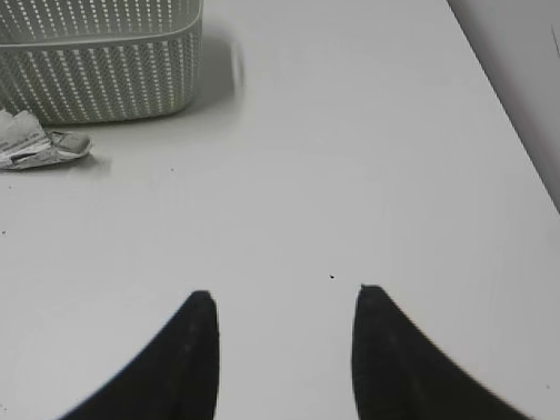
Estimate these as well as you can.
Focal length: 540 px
The paper seen at <19, 143>, left of the hand or right of it?
Answer:
left
Tell me how to nudge the arm so it's aiming right at the basket seen at <63, 46>. Roughly is fine.
Answer:
left by 0.16 meters, up by 0.02 meters
What is the remaining forward travel for the fingers to reach the basket seen at <63, 46>? Roughly is fine.
Answer:
0.32 meters
What's the depth to the paper seen at <19, 143>? Roughly is fine.
Answer:
0.44 meters
